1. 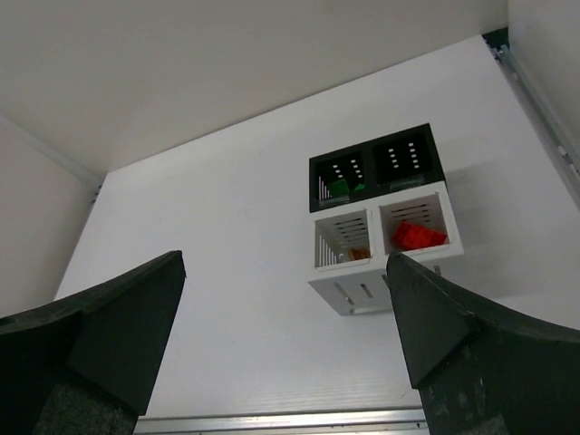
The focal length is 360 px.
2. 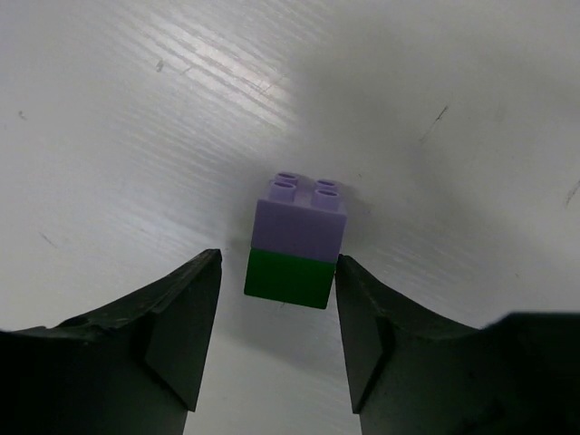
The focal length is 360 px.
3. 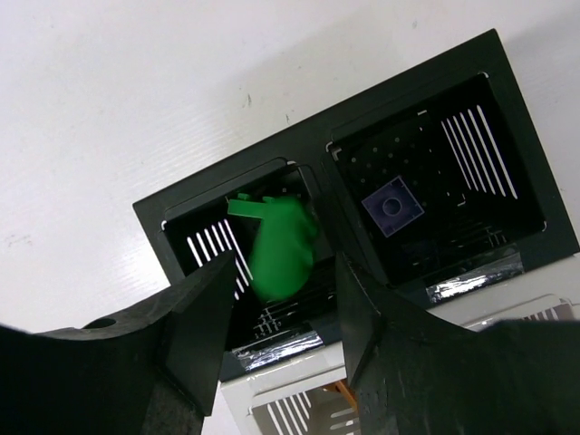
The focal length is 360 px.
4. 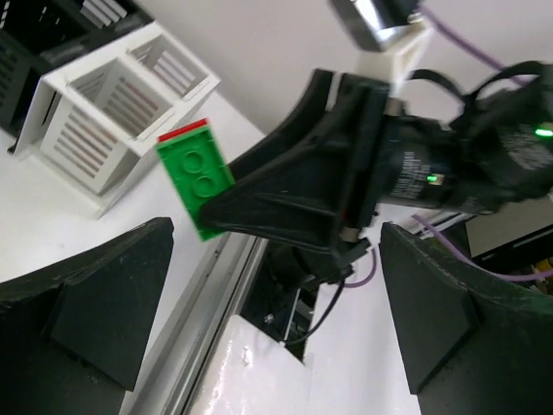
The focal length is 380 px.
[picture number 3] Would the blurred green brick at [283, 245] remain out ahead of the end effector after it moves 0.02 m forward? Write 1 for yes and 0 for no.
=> 1
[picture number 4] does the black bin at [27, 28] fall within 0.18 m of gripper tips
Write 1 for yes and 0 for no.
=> 0
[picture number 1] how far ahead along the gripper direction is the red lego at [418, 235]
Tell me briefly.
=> The red lego at [418, 235]: 0.194 m.
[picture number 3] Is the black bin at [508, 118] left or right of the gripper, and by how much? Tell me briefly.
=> I'd say 0.097 m to the right.
